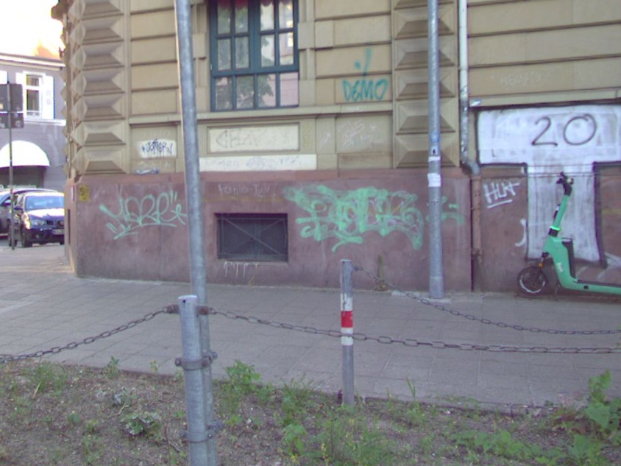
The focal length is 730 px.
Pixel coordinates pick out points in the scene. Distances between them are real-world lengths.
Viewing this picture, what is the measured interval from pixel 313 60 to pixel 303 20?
0.47m

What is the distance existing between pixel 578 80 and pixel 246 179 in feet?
11.6

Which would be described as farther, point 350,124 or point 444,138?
point 350,124

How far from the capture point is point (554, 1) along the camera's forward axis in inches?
309

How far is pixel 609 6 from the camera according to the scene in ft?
25.4

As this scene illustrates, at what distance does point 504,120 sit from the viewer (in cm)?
804

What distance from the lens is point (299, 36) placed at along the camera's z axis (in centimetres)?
842

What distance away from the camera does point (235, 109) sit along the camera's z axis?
28.7 ft

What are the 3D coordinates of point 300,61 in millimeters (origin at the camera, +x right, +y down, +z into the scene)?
(-121, -1917, 8486)

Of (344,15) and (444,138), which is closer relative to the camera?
(444,138)

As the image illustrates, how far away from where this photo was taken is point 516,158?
8039mm

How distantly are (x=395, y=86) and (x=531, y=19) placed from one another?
146 cm

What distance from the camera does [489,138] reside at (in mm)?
8114

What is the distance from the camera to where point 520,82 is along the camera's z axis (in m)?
7.95

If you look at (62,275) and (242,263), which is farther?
(62,275)

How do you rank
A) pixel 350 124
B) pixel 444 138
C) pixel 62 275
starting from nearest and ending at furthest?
pixel 444 138 → pixel 350 124 → pixel 62 275

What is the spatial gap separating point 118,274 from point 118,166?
1.32m

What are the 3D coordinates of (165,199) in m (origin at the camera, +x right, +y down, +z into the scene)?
(-1.74, -0.39, 8.72)

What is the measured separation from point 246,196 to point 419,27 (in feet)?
8.45

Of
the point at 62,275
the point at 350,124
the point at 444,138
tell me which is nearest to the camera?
the point at 444,138

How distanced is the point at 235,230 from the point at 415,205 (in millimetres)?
2129

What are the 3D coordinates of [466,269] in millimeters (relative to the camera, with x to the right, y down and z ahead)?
(1564, 353, 8032)

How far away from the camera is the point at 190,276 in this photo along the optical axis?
870 cm
